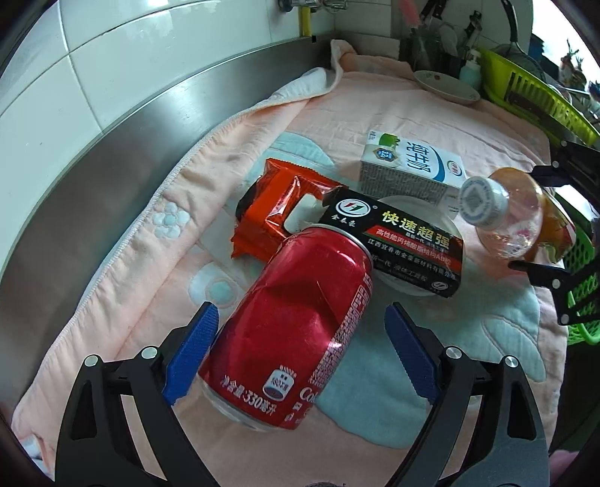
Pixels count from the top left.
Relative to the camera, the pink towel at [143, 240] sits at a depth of 18.2 centimetres.
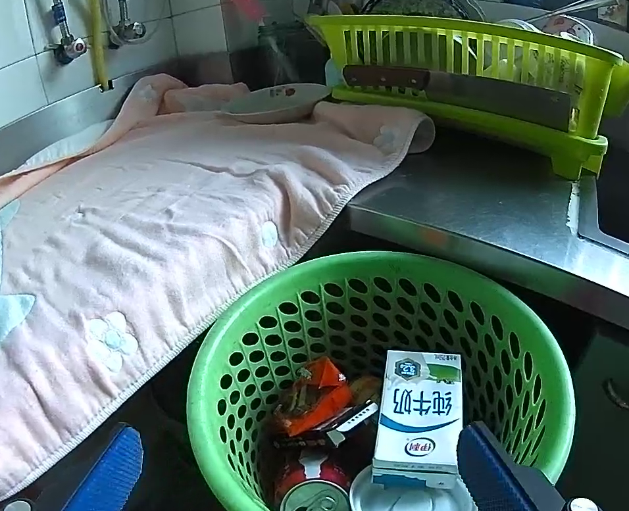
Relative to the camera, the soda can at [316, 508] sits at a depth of 24.8 centimetres.
